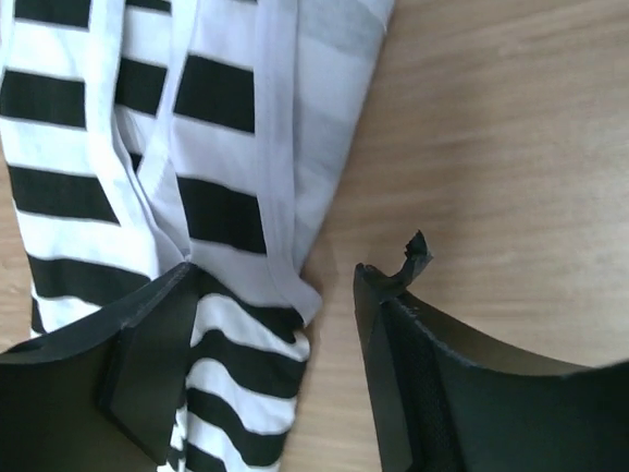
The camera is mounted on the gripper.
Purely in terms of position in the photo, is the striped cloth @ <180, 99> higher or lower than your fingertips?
Higher
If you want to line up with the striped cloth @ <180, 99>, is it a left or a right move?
Left
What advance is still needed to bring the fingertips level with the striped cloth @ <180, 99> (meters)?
Around 0.034 meters
